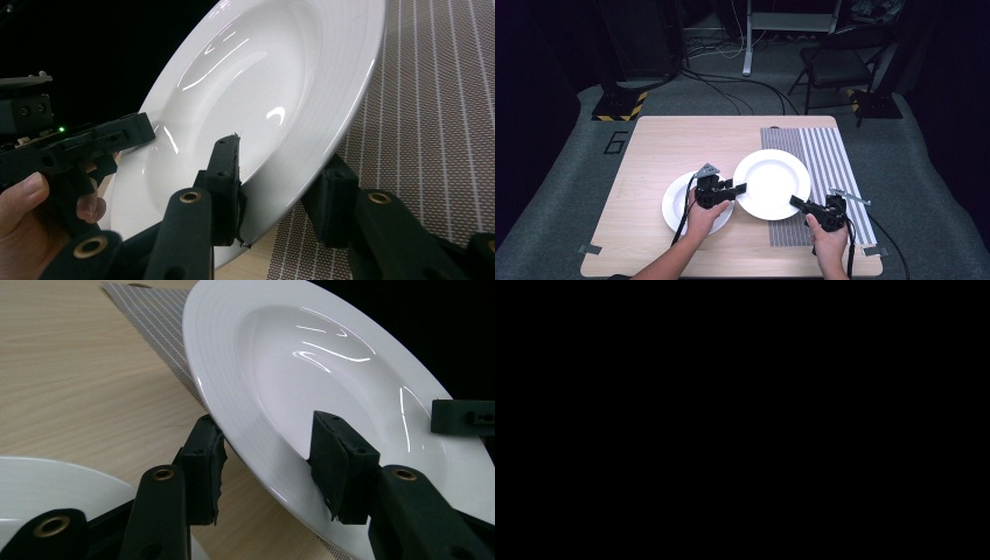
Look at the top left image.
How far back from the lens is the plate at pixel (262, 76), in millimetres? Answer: approximately 179 mm
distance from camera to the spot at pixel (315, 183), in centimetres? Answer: approximately 8.3 cm
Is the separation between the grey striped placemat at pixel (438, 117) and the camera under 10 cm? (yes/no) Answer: no
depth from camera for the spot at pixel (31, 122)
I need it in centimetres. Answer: approximately 22.0 cm
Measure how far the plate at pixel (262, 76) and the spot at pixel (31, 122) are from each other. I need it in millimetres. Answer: approximately 207 mm
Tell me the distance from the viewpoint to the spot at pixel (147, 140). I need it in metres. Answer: approximately 0.209 m
